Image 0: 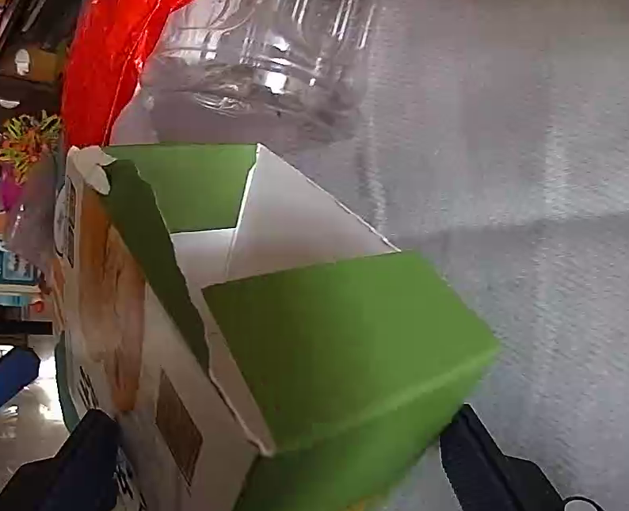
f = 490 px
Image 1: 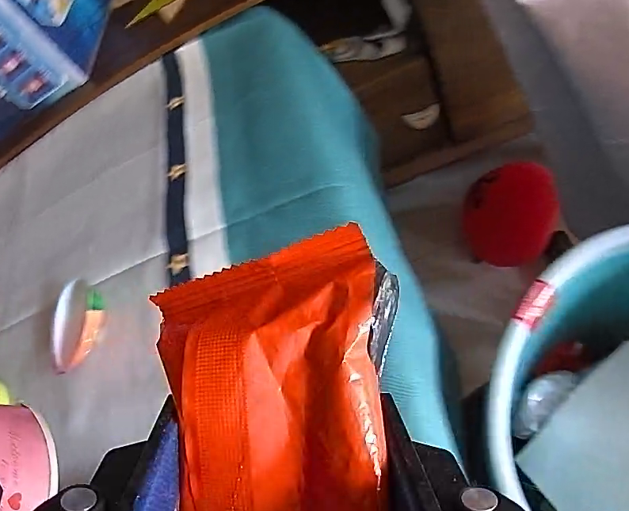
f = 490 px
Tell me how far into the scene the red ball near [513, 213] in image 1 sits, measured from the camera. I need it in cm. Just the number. 64.5
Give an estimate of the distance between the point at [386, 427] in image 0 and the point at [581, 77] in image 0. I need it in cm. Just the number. 9.5
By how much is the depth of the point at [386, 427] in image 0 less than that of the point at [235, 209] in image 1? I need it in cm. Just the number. 25.1
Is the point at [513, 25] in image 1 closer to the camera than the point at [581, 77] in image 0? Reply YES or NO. NO.
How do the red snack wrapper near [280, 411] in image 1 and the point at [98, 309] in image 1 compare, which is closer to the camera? red snack wrapper near [280, 411] in image 1
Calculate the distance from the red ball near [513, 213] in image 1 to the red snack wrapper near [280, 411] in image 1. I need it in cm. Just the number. 62.6
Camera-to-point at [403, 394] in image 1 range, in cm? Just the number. 23.2
